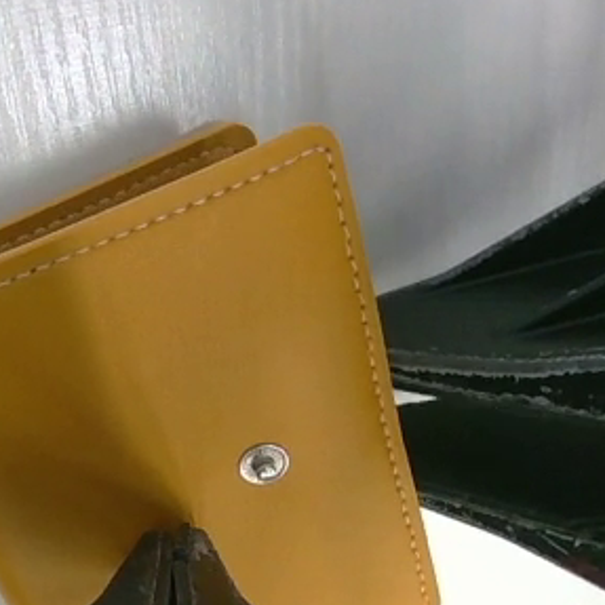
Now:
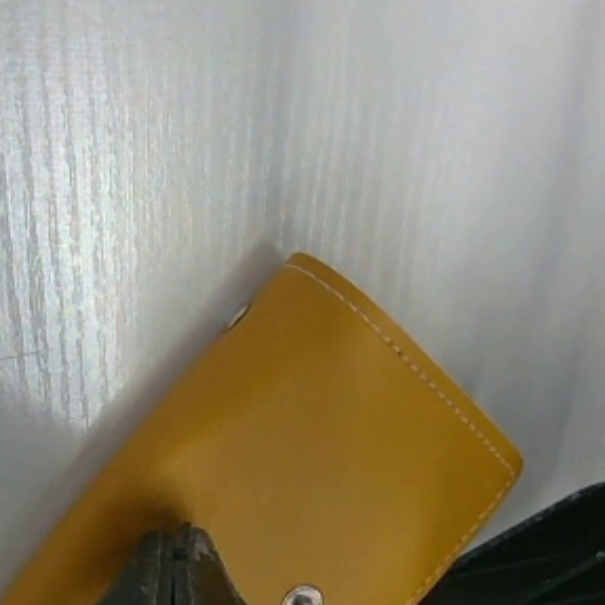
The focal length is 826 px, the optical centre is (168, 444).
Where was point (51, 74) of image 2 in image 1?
out of view
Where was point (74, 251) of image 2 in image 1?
[63, 62]
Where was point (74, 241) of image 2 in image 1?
[61, 50]
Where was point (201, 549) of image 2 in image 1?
on the gripper
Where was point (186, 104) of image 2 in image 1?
out of view
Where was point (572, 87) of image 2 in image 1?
out of view
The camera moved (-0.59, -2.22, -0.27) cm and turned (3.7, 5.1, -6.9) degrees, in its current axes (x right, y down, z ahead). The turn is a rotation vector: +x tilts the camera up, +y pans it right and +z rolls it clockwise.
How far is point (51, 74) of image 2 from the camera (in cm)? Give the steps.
Match in image 1: out of view, so can't triangulate
Depth by eye: about 11.9 cm
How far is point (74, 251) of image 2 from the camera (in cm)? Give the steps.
Match in image 1: (63, 62)
Lens distortion: small
With the camera's turn undone = (63, 62) rotated by (-3.7, -5.1, 6.9) degrees = (35, 107)
Disparity in y = 107 - 251 = -144 px
Pixels from centre = 107 - 444 = -337 px
Depth = (focal length * move down - pixels from centre * move ahead) / disparity = (826 * (-2.22) - (-337) * (-0.27)) / (-144) = (-1833.72 - 90.99) / (-144) = -1924.71 / (-144) = 13.4 cm
